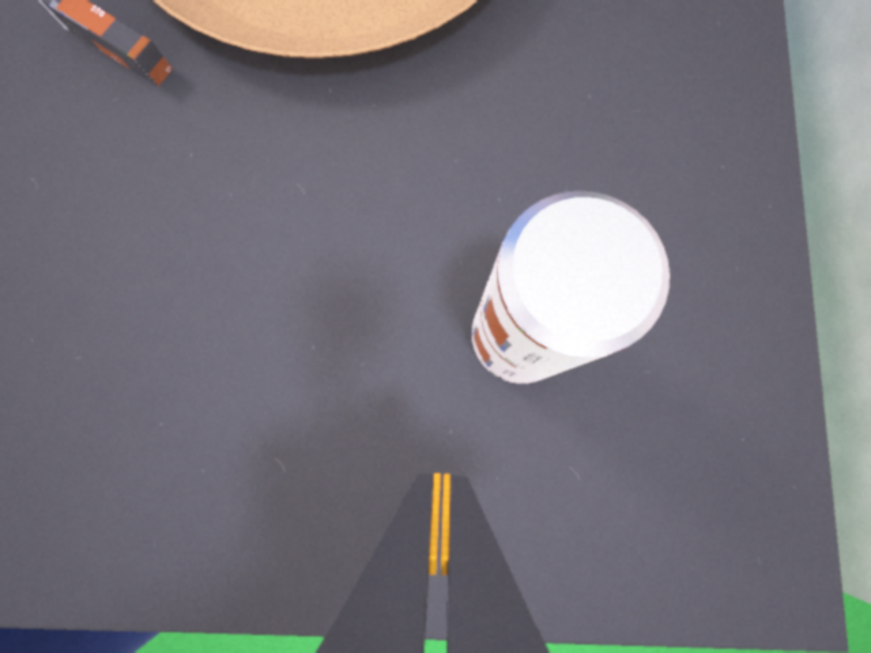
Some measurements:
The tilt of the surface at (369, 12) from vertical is 90°.
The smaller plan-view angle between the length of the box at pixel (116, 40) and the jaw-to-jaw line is 31°.
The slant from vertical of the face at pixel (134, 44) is 89°.
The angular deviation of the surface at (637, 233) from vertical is 89°.
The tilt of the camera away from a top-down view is 10°.
